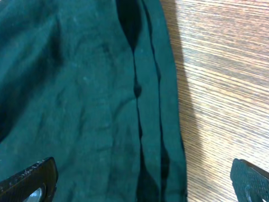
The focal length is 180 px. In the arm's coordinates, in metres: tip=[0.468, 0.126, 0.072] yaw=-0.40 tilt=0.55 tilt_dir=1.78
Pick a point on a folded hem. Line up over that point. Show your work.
Folded hem: pixel (155, 112)
Spot straight below the gripper: (174, 142)
Offset right in the picture ≈ -0.018 m
Offset up in the picture ≈ 0.025 m
Picture right, in the arm's axes = (cos(yaw), sin(yaw)) = (cos(-0.40), sin(-0.40)) = (0.921, -0.389)
Picture up, in the arm's axes = (-sin(yaw), cos(yaw)) = (0.389, 0.921)
Move = offset right * picture right + offset up * picture up = -0.018 * (0.921, -0.389) + 0.025 * (0.389, 0.921) = (-0.007, 0.030) m
Target = tip + move = (0.468, 0.126) + (-0.007, 0.030) = (0.461, 0.156) m
Distance to move = sqrt((-0.007)^2 + 0.030^2) = 0.031 m
Lined up already (within 0.02 m)? 0.031 >= 0.02, so no
